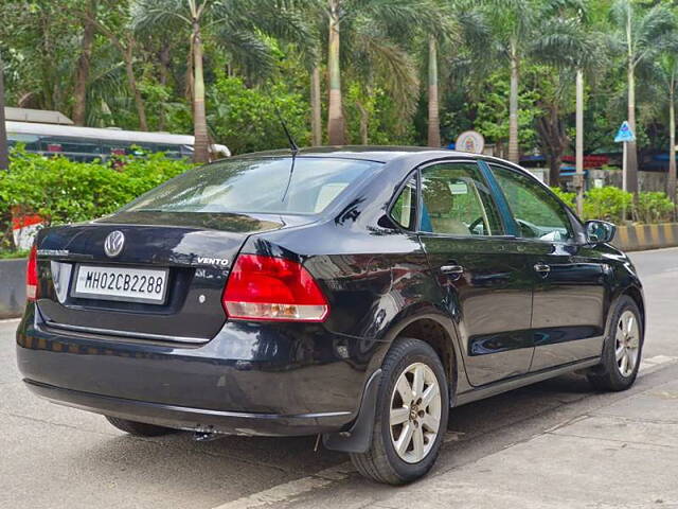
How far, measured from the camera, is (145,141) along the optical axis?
26.7m

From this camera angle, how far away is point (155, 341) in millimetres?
3961

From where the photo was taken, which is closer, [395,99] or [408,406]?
[408,406]

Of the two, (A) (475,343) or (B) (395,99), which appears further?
(B) (395,99)

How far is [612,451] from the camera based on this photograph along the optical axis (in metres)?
4.86

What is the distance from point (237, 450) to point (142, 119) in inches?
1141

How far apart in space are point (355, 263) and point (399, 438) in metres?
0.80

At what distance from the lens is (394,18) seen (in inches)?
941

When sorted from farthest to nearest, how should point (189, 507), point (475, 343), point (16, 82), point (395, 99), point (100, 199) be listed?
point (16, 82), point (395, 99), point (100, 199), point (475, 343), point (189, 507)

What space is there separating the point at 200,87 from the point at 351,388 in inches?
836

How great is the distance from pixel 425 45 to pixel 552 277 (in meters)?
26.0

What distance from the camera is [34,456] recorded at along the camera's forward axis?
15.8 ft

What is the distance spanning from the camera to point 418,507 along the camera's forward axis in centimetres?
402

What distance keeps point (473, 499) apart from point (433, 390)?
54 centimetres

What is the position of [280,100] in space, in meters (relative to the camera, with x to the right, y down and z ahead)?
(-2.14, -5.61, 35.56)

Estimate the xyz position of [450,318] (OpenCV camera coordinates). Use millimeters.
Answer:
(519, 298, 4543)

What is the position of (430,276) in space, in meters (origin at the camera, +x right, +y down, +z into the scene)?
(0.42, 0.10, 4.44)

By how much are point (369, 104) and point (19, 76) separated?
547 inches

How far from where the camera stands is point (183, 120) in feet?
121

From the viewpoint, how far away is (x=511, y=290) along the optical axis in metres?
5.04

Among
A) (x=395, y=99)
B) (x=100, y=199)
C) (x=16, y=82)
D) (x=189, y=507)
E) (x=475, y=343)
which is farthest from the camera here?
(x=16, y=82)

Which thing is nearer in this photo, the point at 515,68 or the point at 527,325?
the point at 527,325

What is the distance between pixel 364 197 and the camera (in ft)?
14.4
